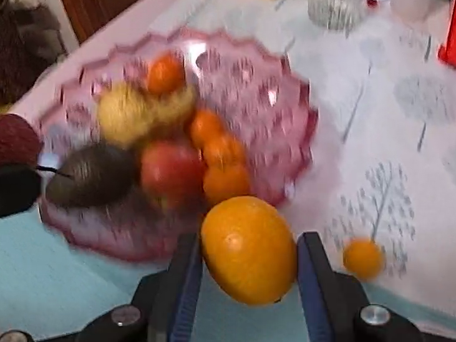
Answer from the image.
Farther one, the dark avocado or the small orange fruit at 221,151?

The small orange fruit.

how wide would u say the red fruit at 172,171 is
(in inches)

2.1 inches.

